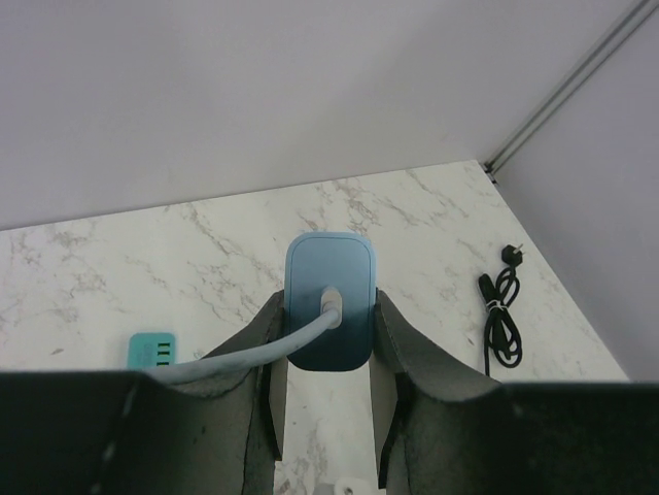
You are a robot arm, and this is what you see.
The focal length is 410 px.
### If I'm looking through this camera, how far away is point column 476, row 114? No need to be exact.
725 millimeters.

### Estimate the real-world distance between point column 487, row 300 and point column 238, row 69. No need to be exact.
519 millimeters.

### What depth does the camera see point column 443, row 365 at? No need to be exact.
79 millimeters.

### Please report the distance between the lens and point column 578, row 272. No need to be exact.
819 millimeters.

